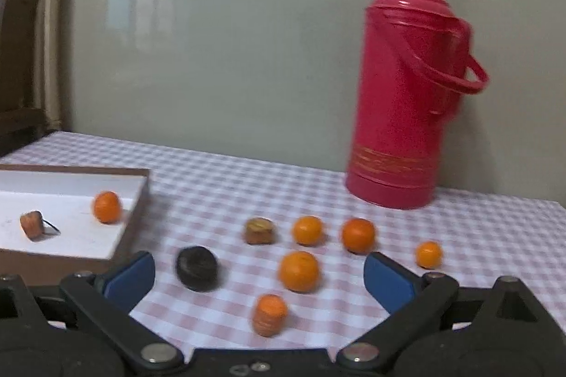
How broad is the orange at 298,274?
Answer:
The orange at 298,274 measures 3.8 centimeters across.
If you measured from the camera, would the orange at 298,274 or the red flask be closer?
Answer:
Comparing how far the orange at 298,274 and the red flask are from the camera, the nearer is the orange.
